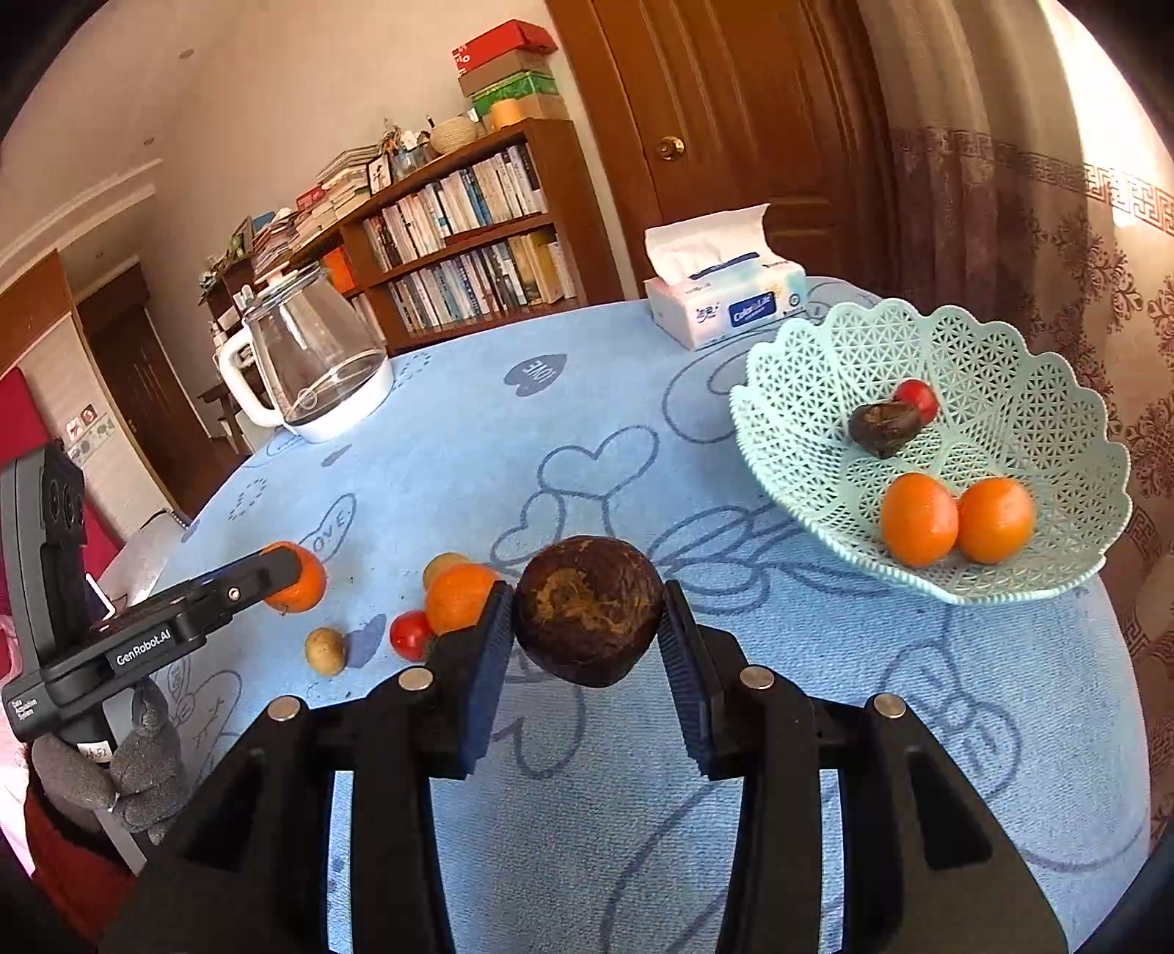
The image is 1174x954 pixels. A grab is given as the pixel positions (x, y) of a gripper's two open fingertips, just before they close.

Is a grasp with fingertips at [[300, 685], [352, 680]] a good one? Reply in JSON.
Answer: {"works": false, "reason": "slips"}

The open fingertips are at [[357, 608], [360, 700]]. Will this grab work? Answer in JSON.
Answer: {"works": false, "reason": "misses"}

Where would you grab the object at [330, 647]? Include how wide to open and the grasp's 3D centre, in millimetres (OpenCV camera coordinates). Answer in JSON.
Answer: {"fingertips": [[300, 651], [370, 663]], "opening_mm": 62, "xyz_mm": [-139, 97, 208]}

